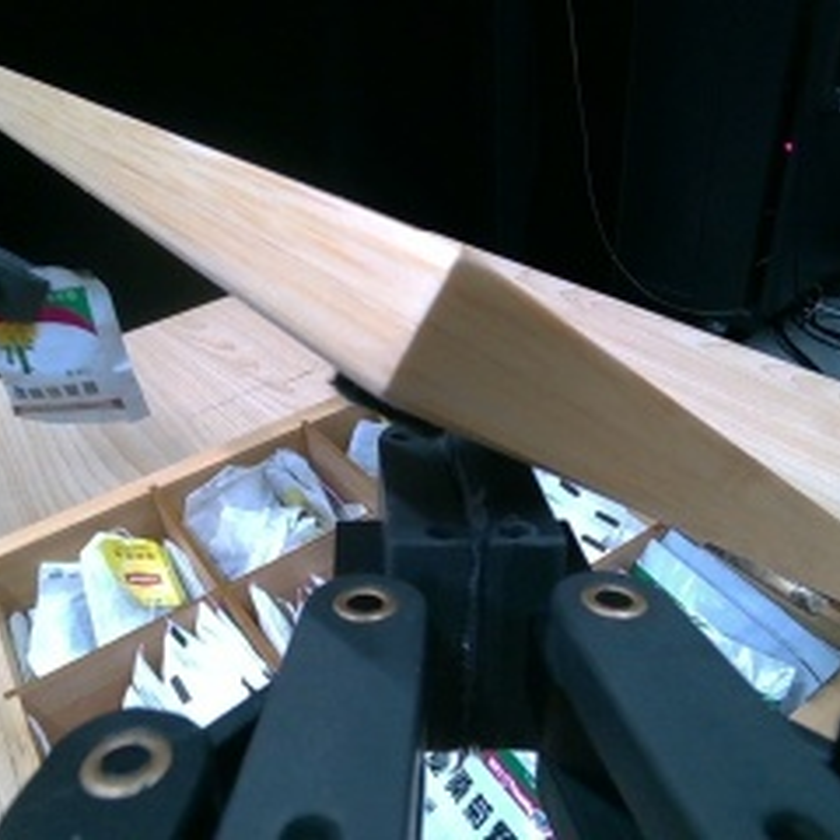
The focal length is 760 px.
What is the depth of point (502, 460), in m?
0.092
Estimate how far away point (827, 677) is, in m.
0.199
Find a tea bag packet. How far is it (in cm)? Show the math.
Location: (61, 358)
Endpoints: (3, 380), (119, 331)
Apparent size = sqrt((119 - 3)^2 + (380 - 331)^2) = 126 px
True size ≈ 6.2 cm
Distance = focal length * true size / apparent size = 760 * 6.2 / 126 = 37.4 cm
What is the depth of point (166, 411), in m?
0.496
